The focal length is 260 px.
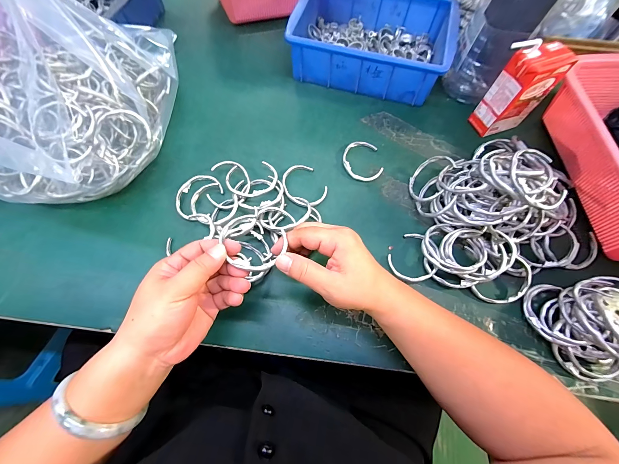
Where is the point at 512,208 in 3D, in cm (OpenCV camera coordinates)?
(21.3, -2.5, 27.6)

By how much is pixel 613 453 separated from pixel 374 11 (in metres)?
0.624

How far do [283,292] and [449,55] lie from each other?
1.315 ft

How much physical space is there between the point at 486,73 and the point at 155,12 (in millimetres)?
587

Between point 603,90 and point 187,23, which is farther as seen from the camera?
point 187,23

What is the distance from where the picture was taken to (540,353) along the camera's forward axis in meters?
0.291

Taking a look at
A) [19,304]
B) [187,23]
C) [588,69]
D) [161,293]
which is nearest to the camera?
[161,293]

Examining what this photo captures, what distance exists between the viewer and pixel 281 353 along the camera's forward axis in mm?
288

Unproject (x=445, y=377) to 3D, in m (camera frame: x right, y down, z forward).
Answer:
(0.121, 0.130, 0.235)

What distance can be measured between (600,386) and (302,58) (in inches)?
21.79

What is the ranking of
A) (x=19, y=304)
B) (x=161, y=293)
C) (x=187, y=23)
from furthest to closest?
(x=187, y=23) > (x=19, y=304) > (x=161, y=293)

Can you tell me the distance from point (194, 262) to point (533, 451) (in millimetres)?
315

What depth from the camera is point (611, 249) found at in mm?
318

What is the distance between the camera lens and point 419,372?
0.255 metres

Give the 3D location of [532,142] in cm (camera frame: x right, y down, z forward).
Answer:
(33.8, -13.6, 40.0)

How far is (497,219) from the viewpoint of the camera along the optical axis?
28.9cm

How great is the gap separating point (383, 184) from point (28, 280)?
461 millimetres

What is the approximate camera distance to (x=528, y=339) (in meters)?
0.297

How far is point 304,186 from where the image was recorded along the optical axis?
14.48 inches

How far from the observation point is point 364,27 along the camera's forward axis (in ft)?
1.579

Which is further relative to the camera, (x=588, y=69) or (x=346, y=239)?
(x=588, y=69)

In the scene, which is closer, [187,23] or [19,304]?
[19,304]

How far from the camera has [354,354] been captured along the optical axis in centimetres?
28.9
